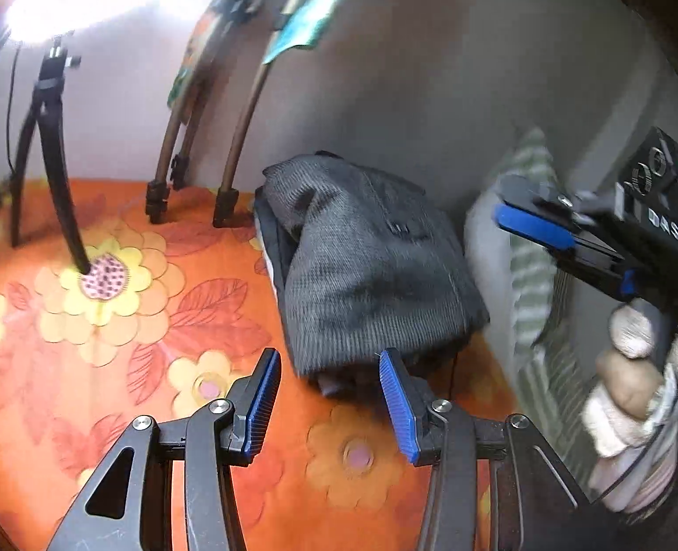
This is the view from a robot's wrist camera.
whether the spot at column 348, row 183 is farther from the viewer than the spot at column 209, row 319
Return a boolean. true
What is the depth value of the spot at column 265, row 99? 27.6 centimeters
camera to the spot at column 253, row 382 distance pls 8.8 centimeters
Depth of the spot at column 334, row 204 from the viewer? 21.9 centimeters
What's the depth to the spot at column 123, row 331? 15.9 centimeters
